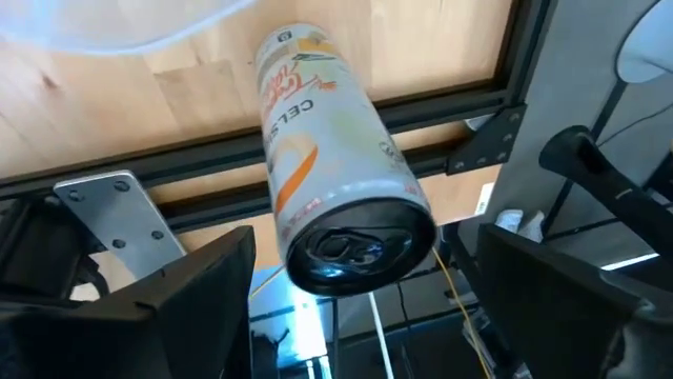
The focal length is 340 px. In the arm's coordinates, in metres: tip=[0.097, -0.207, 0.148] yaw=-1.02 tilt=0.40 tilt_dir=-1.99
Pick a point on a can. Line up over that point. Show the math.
Can: at (355, 226)
Where the gripper would land: (365, 245)
Error right in the image ≈ -0.003 m
Error up in the image ≈ 0.010 m
Image right, in the arm's axes = (cos(yaw), sin(yaw)) = (cos(-1.02), sin(-1.02)) = (0.523, -0.852)
Image up, in the arm's axes = (-sin(yaw), cos(yaw)) = (0.852, 0.523)
Move = error right × image right + error up × image up = -0.003 × (0.523, -0.852) + 0.010 × (0.852, 0.523) = (0.007, 0.008) m
Goal = tip + move = (0.097, -0.207) + (0.007, 0.008) = (0.104, -0.199) m
Length of the move = √(0.007² + 0.008²) = 0.011 m
Lined up before the move (within 0.02 m)? 0.011 < 0.02, so yes
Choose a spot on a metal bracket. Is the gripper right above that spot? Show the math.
Metal bracket: at (106, 198)
Where the gripper would land: (365, 245)
Error right in the image ≈ -0.140 m
Error up in the image ≈ -0.076 m (measured parallel to the ground, though from here the point appears above the landing spot)
Image right, in the arm's axes = (cos(yaw), sin(yaw)) = (cos(-1.02), sin(-1.02)) = (0.523, -0.852)
Image up, in the arm's axes = (-sin(yaw), cos(yaw)) = (0.852, 0.523)
Move = error right × image right + error up × image up = -0.140 × (0.523, -0.852) + (-0.076) × (0.852, 0.523) = (-0.138, 0.080) m
Goal = tip + move = (0.097, -0.207) + (-0.138, 0.080) = (-0.041, -0.127) m
Length of the move = √((-0.138)² + 0.080²) = 0.160 m
Lined up (within 0.02 m)? 0.160 ≥ 0.02, so no
